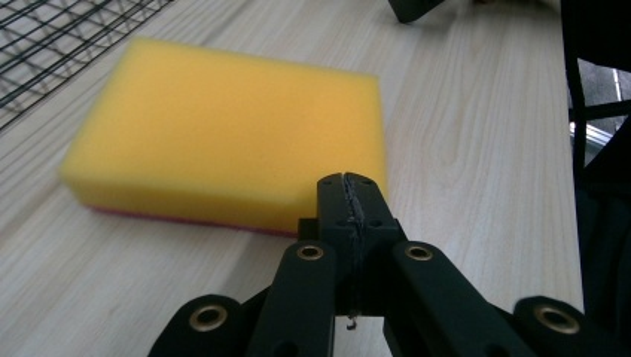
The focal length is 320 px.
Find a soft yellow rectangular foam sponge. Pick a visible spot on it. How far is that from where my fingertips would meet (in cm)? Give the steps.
Where the fingertips would meet: pixel (343, 200), depth ≈ 11.4 cm
Soft yellow rectangular foam sponge: pixel (218, 130), depth ≈ 12.6 cm
Forward = object depth - fingertip depth = 12.6 - 11.4 = 1.2 cm
Right of the fingertips ≈ -4.8 cm
Down from the fingertips ≈ -2.6 cm
Distance = sqrt(forward^2 + right^2 + down^2) = sqrt(1.2^2 + (-4.8)^2 + (-2.6)^2) = 5.6 cm
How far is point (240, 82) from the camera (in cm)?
14.0
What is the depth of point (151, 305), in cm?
11.4
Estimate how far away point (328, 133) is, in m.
0.137
